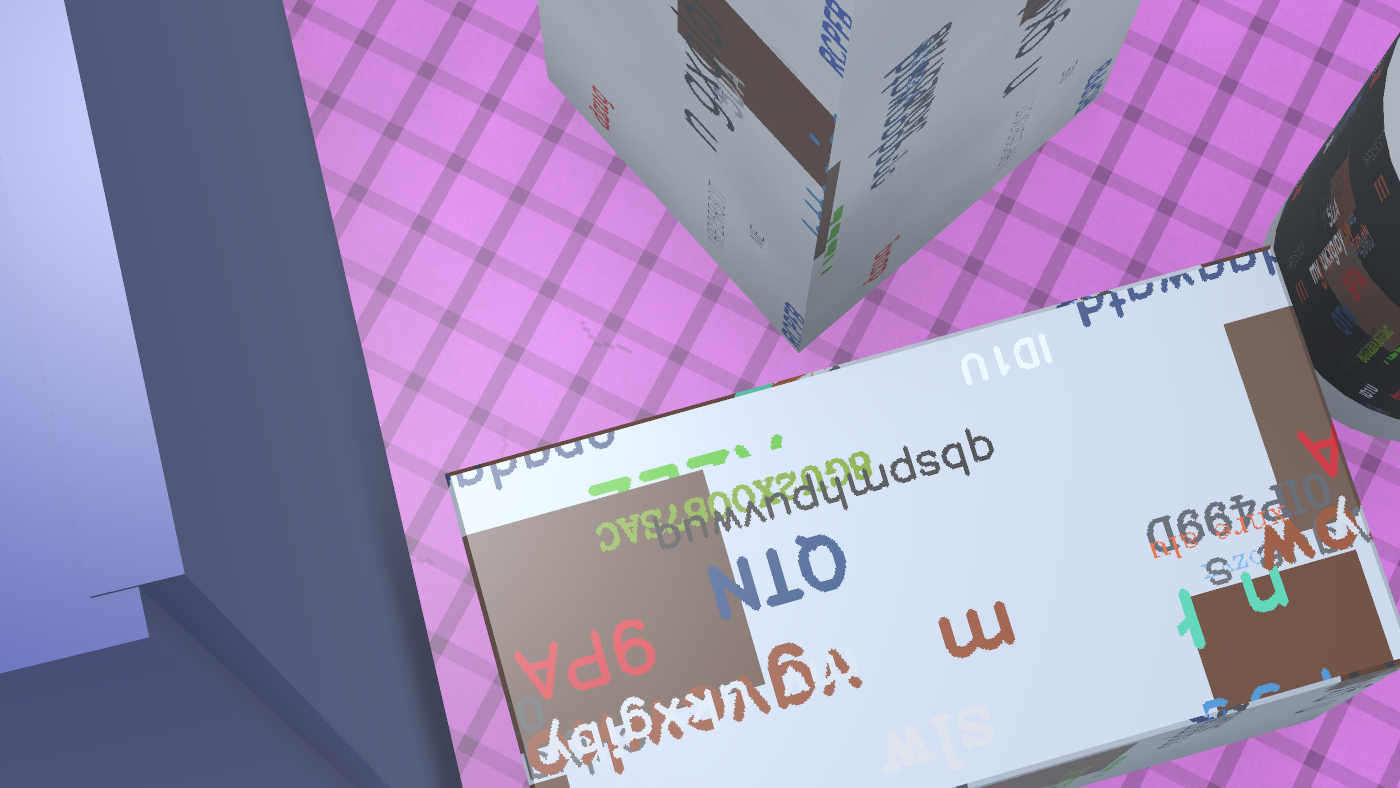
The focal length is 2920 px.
[request] Please compute the straight-line distance between pixel <767, 375> and pixel <246, 632>. Answer in centimeters.
[reply] 29.6
[request] How far into the scene is pixel <27, 5>, counting from the camera? Answer in centimeters.
[reply] 20.3
[request] If I'm looking through this camera, how far away is pixel <619, 111>? Answer in centimeters.
[reply] 49.6
[request] How long would a straight line from pixel <731, 159> to pixel <906, 365> be? Answer in centimeters.
[reply] 4.4
[request] Estimate how far from the lens pixel <1220, 215> is. Answer in centimeters.
[reply] 52.1
[request] Is pixel <731, 159> nearer the camera than pixel <246, 632>, or is it the reverse?
[reply] pixel <246, 632>
[request] Give me the depth of pixel <767, 375>. Answer in centimeters.
[reply] 51.4
[request] Pixel <906, 365> — depth? Answer in centimeters.
[reply] 43.9
